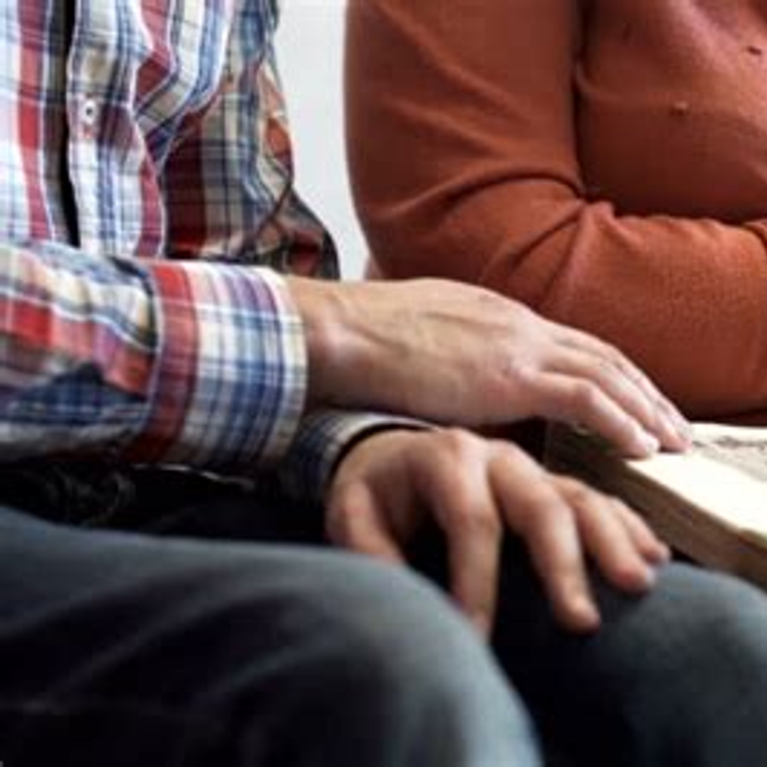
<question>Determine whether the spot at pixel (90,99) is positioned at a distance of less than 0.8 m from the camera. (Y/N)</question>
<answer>N</answer>
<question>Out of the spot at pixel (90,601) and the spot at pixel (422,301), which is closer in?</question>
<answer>the spot at pixel (90,601)</answer>
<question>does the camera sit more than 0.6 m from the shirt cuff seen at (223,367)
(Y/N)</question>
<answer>Y</answer>
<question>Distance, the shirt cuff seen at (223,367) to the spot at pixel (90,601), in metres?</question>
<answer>around 0.19 m</answer>
